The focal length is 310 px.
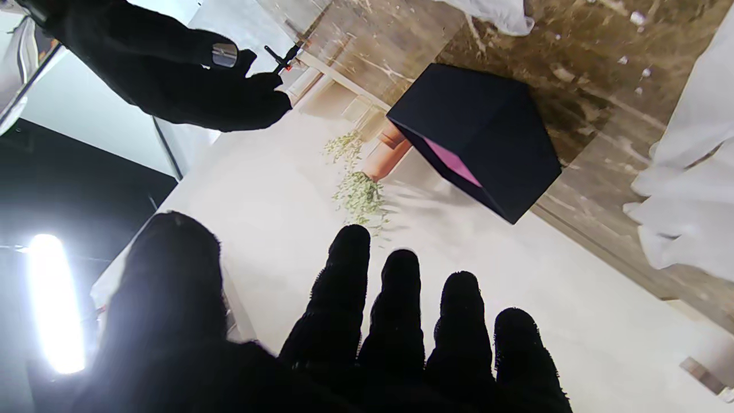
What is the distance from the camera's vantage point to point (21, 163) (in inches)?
88.53

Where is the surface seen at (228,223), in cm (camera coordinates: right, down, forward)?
(-46.0, 3.9, 100.5)

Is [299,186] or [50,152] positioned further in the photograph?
[50,152]

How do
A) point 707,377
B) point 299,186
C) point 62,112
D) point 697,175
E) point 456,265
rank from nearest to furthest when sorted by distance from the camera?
1. point 697,175
2. point 707,377
3. point 456,265
4. point 299,186
5. point 62,112

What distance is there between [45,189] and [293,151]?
8.397ft

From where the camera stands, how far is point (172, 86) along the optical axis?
236 millimetres

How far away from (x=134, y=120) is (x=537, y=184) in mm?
3099

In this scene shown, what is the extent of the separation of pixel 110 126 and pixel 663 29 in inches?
130.14

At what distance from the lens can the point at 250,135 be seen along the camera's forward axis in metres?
1.103

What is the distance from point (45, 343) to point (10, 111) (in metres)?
1.358

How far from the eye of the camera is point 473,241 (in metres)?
0.600

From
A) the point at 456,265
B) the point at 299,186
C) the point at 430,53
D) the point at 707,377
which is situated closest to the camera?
the point at 430,53

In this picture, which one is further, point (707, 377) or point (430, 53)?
point (707, 377)

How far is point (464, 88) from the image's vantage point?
0.904 ft

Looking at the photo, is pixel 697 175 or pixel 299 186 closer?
pixel 697 175

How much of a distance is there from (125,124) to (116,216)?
0.750 m

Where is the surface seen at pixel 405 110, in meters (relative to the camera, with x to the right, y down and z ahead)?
(0.034, -0.100, 0.313)

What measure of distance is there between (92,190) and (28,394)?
5.052 ft

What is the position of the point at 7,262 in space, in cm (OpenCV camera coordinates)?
(-221.2, 30.9, 186.0)

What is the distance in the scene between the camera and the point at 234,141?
1146 millimetres

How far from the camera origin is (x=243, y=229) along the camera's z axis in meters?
0.957

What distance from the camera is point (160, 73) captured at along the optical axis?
8.96 inches

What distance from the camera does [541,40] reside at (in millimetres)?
190
